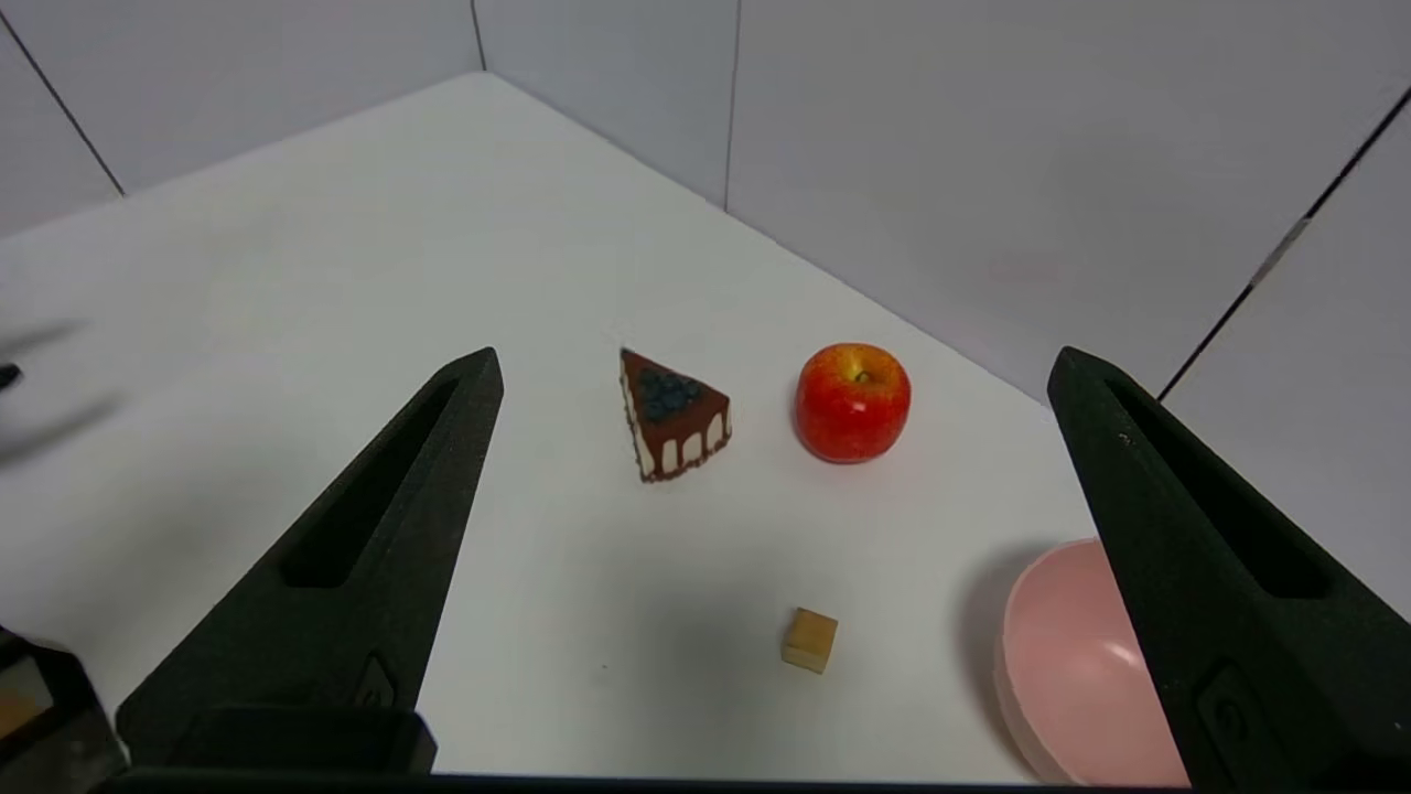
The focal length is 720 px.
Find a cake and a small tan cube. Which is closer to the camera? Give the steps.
Cake: pixel (678, 409), depth ~ 47.1 cm
Small tan cube: pixel (816, 626), depth ~ 40.1 cm
Comparison: 40.1 < 47.1
Closer to the camera: small tan cube
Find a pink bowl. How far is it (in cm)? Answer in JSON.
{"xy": [1080, 704], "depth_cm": 39.7}
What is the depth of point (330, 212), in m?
0.666
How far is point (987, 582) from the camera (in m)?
0.452
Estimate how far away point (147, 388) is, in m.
0.520
